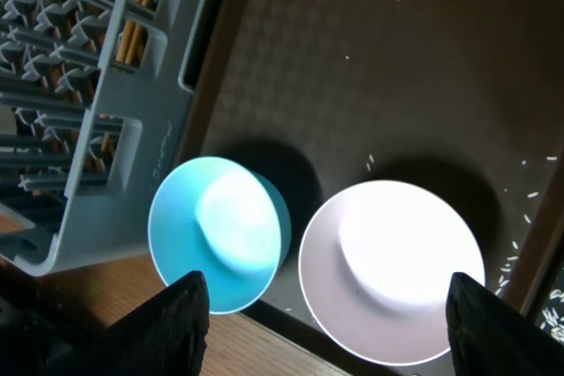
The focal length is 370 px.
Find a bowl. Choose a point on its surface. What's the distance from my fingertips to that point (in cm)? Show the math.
Where the fingertips would meet: at (322, 305), depth ≈ 9.5 cm
Bowl: at (388, 242), depth ≈ 27.1 cm
Forward = object depth − fingertip depth = 27.1 − 9.5 = 17.6 cm
Right of the fingertips ≈ 4.8 cm
Down from the fingertips ≈ 1.9 cm
Total distance = √(forward² + right² + down²) = √(17.6² + 4.8² + 1.9²) = 18.3 cm
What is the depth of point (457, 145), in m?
0.267
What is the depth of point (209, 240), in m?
0.333
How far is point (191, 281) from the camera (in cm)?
8.5
